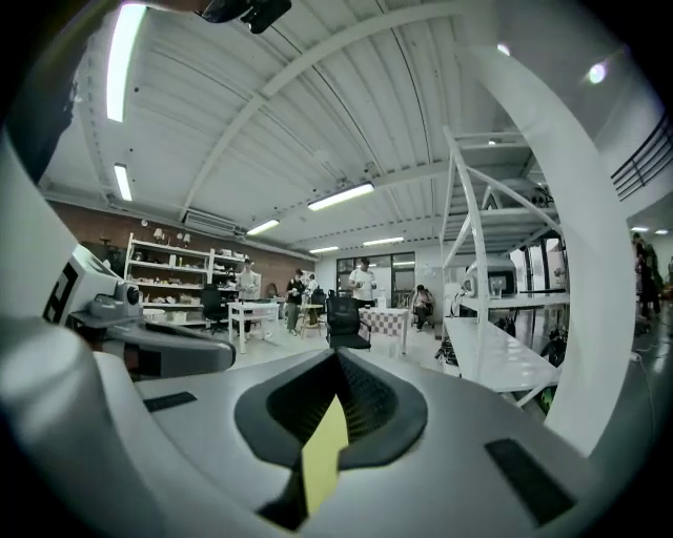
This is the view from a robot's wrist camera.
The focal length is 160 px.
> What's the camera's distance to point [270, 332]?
about 3.38 meters
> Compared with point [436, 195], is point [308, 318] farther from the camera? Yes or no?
yes
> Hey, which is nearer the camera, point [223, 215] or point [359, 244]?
point [223, 215]
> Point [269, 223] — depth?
about 3.24 meters
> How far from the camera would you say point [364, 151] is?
about 1.83 meters
